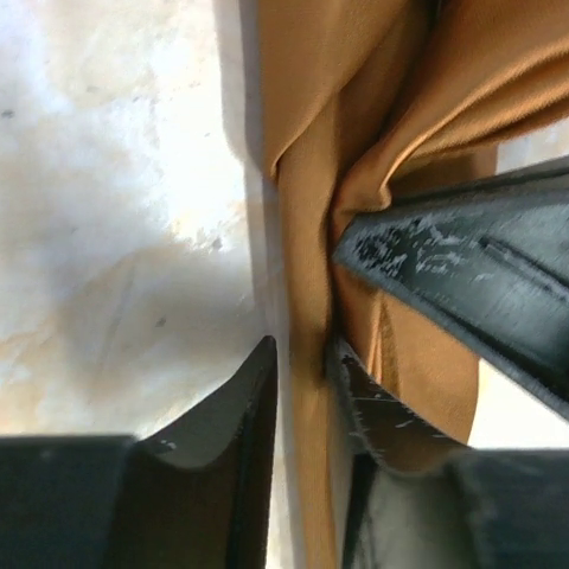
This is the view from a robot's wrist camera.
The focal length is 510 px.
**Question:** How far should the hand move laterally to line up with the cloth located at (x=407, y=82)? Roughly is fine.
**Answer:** 0.03 metres right

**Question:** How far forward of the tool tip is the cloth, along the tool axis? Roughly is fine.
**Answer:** 0.04 metres

